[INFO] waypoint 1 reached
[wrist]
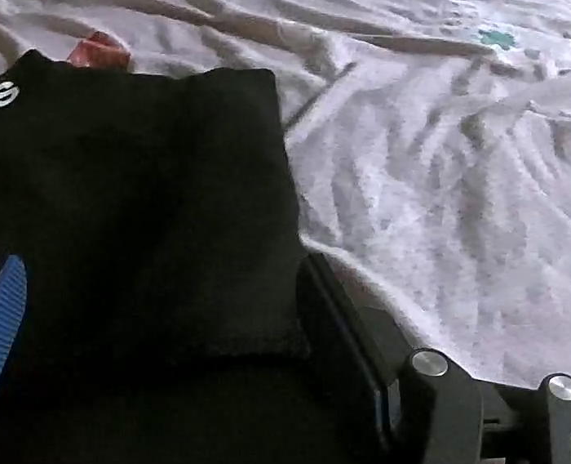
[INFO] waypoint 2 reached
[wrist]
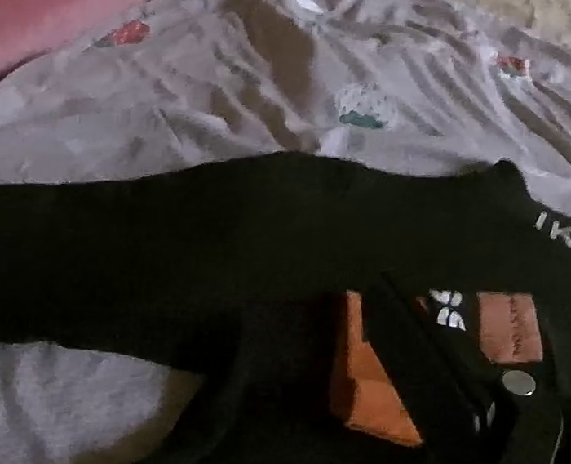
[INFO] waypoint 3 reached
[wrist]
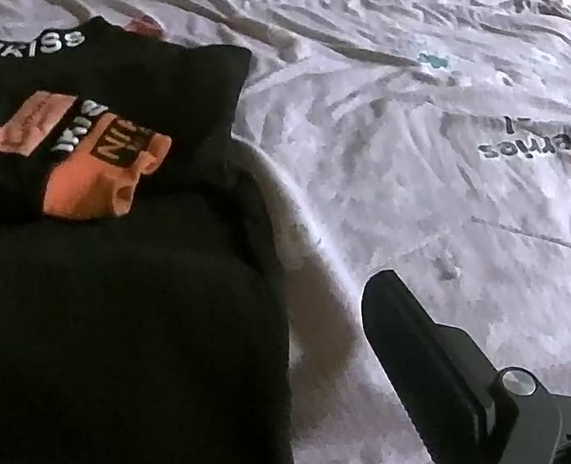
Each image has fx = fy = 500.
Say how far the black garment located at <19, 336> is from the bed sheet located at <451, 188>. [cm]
26.5 cm.
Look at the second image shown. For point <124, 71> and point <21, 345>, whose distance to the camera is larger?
Point <124, 71>.
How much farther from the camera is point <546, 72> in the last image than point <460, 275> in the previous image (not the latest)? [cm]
15.9 cm.
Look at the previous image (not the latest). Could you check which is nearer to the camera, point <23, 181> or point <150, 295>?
Point <150, 295>.
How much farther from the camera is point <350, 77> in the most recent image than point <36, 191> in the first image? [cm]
18.7 cm.
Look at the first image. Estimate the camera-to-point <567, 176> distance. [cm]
24.0 cm.
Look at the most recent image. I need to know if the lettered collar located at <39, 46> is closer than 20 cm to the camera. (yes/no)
No.
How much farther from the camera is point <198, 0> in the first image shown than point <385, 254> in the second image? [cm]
4.9 cm.
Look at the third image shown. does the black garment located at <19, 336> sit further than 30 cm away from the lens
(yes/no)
No.
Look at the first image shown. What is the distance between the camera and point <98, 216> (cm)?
21.2 cm.
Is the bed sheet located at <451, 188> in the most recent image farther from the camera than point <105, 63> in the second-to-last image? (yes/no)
No.
